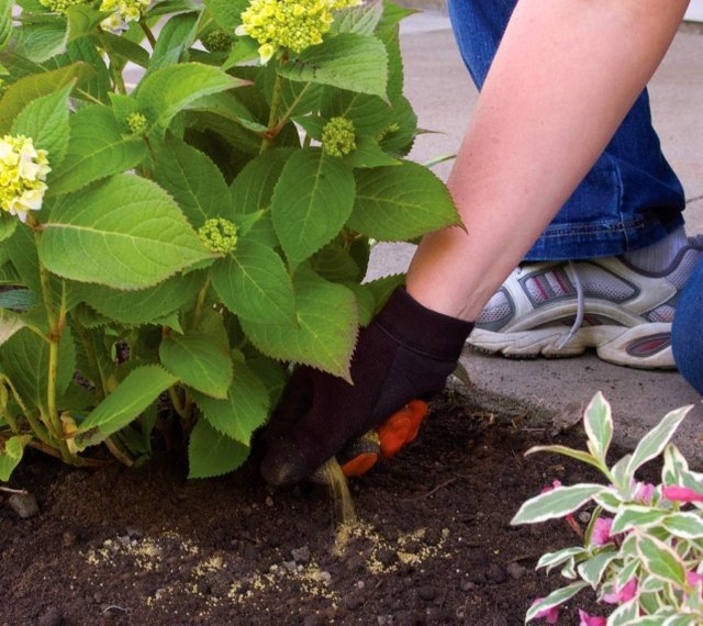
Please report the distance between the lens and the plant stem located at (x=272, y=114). About 1.26 meters from the camera.
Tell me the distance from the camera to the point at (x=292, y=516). 1.40 meters.
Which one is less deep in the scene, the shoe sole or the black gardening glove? The black gardening glove is closer.
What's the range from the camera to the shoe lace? I'd say 1.74 meters.
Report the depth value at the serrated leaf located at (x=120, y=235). 1.15 meters from the camera.
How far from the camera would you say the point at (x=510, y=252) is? Depth: 1.35 meters.
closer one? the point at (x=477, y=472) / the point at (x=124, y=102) The closer one is the point at (x=124, y=102).
